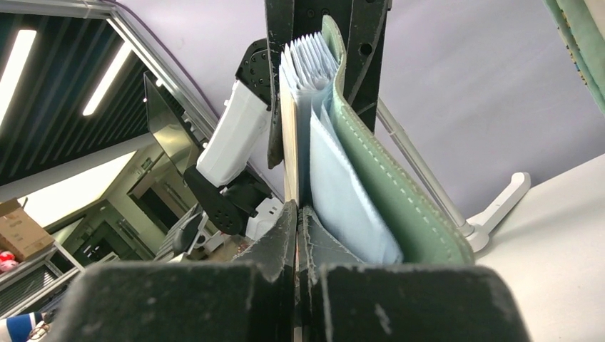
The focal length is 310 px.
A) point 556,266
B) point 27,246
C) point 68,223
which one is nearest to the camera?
point 556,266

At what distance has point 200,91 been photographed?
2.606 ft

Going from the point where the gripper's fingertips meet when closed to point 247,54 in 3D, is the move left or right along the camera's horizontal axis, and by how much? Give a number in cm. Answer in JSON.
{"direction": "left", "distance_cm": 5.6}

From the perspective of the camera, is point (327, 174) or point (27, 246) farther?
point (27, 246)

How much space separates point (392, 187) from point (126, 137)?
16.842 feet

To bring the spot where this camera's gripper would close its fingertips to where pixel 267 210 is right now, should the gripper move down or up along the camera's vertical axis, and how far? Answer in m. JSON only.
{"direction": "down", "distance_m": 0.043}

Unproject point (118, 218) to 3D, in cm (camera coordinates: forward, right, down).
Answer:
(461.0, -275.2, 69.7)

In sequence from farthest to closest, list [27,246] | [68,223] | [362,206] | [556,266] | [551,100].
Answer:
[68,223] → [27,246] → [551,100] → [556,266] → [362,206]

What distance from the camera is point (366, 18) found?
0.624 ft

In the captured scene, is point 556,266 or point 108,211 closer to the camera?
point 556,266

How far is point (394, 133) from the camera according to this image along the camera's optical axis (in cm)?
52.7

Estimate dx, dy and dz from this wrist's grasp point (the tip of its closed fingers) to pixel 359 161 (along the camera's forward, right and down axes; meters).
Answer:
(-0.045, 0.021, -0.020)

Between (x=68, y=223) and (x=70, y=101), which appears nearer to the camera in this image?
(x=70, y=101)

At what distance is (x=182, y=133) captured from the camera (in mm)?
677

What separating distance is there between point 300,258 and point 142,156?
5.20m

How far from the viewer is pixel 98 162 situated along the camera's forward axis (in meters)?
4.13

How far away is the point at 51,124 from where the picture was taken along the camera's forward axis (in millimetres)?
3021

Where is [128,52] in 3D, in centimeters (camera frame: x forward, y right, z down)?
(300.2, -169.6, -117.7)

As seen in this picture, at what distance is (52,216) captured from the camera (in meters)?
4.22

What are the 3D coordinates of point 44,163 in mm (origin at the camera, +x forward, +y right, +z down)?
(3489, -2928, -99)

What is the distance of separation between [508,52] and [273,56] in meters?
0.55

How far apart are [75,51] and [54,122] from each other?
0.96 metres

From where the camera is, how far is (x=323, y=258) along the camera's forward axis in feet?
0.26

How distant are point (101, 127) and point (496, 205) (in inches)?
171.76

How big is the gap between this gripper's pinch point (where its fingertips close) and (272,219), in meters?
0.33

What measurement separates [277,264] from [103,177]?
5.36m

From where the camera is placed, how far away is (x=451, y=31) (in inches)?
22.34
